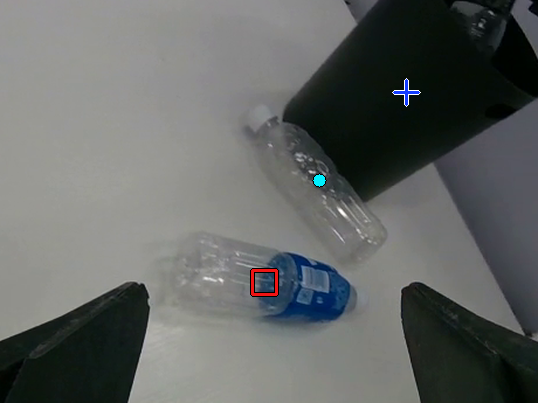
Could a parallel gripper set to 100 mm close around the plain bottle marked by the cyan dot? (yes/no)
yes

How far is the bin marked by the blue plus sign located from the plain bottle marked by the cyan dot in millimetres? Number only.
128

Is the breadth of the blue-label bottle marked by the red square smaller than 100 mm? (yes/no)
yes

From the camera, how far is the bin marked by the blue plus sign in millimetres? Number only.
456

